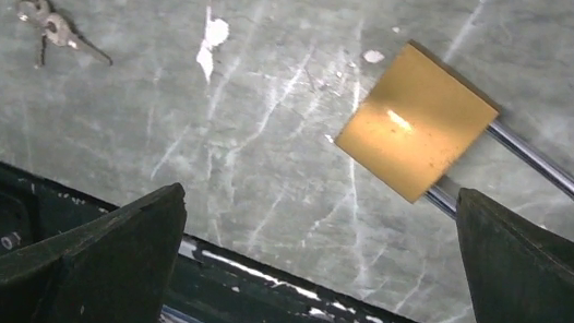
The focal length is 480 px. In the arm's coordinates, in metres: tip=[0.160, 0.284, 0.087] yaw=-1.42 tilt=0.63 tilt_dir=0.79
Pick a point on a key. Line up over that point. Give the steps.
Key: pixel (62, 36)
Where the gripper would land: (379, 135)
Gap right in the picture ~ -0.190 m
Gap up in the picture ~ 0.029 m
Picture right, in the arm's axes = (cos(yaw), sin(yaw)) = (cos(-1.42), sin(-1.42)) = (0.150, -0.989)
Picture up, in the arm's axes = (-sin(yaw), cos(yaw)) = (0.989, 0.150)
Move = gap right * picture right + gap up * picture up = -0.190 * (0.150, -0.989) + 0.029 * (0.989, 0.150) = (0.000, 0.192) m
New position = tip + move = (0.160, 0.284) + (0.000, 0.192) = (0.160, 0.476) m
Length of the move = sqrt(0.000**2 + 0.192**2) = 0.192 m
Already lined up (within 0.02 m)? 0.192 >= 0.02, so no
